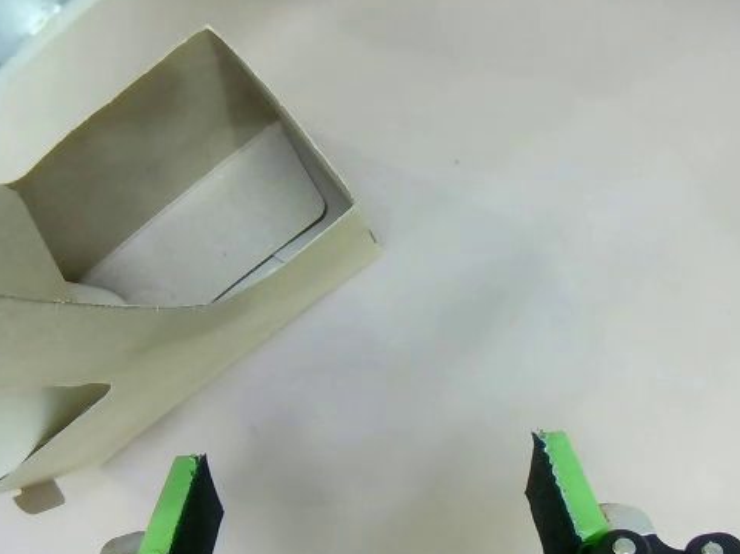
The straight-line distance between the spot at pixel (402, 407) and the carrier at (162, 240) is 14.2 centimetres.
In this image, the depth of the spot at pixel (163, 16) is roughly 28.6 centimetres.
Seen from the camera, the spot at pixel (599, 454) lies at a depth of 22.5 centimetres.
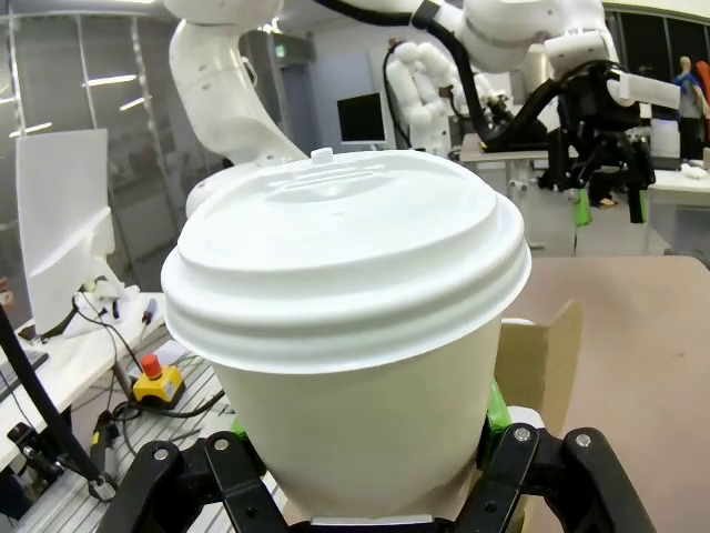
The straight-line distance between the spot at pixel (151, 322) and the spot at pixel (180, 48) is 57.0 centimetres.
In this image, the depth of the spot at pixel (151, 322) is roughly 79.7 centimetres.
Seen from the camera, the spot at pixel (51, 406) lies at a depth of 35.8 centimetres.
